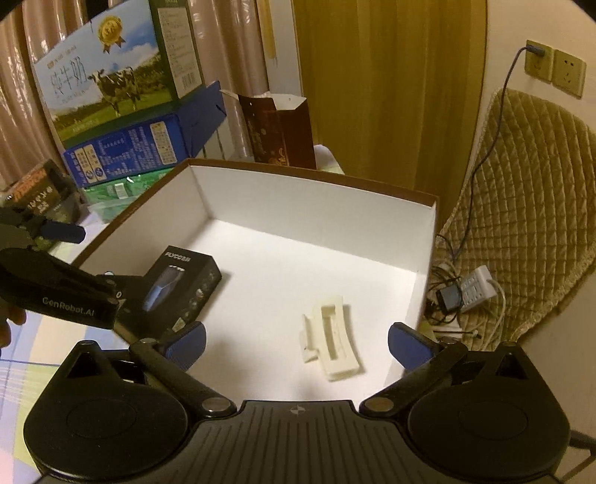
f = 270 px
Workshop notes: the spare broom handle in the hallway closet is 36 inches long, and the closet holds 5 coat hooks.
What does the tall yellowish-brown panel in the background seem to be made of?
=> Wood, or something wood-look
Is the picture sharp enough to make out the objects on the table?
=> Yes, the picture is reasonably clear, though the indoor light is a bit dim and warm.
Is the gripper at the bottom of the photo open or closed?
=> Open
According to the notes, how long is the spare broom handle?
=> The spare broom handle is 36 inches long.
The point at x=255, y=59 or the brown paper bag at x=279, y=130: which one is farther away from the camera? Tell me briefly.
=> Farther: the point at x=255, y=59
